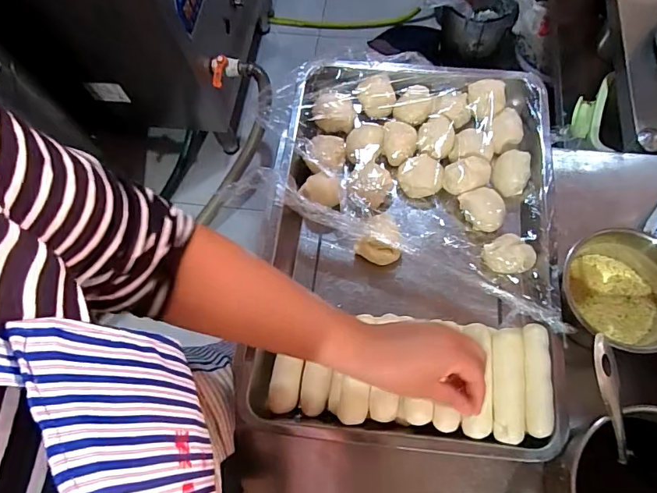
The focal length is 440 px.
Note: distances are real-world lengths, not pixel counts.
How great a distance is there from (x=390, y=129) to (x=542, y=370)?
1.167ft

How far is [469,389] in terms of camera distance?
1.257ft

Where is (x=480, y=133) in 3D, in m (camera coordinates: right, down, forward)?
(0.206, -0.153, 0.579)

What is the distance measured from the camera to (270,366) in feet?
1.695

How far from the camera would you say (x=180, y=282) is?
36.7 cm

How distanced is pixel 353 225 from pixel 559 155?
323 millimetres

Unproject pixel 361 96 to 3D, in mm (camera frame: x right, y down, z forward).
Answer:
(46, -209, 610)

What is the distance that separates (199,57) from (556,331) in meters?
1.306

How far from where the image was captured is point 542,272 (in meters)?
0.503

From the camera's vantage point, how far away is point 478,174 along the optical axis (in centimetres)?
54.5

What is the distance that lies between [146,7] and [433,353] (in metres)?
1.310

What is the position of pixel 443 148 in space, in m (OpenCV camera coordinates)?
(0.154, -0.131, 0.580)

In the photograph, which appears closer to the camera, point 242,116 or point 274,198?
point 274,198

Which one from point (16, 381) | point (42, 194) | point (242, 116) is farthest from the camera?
point (242, 116)

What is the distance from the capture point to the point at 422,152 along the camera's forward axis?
22.67 inches

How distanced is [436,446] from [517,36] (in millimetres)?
1353

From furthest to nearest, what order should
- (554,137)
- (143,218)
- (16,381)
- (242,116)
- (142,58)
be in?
(242,116) → (142,58) → (554,137) → (143,218) → (16,381)

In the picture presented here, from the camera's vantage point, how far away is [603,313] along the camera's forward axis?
499 mm

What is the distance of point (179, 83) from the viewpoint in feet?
4.754

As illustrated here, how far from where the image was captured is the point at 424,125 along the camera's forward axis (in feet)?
1.964

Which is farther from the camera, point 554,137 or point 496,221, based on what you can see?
point 554,137

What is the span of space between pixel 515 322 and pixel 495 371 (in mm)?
63

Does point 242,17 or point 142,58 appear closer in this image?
point 142,58
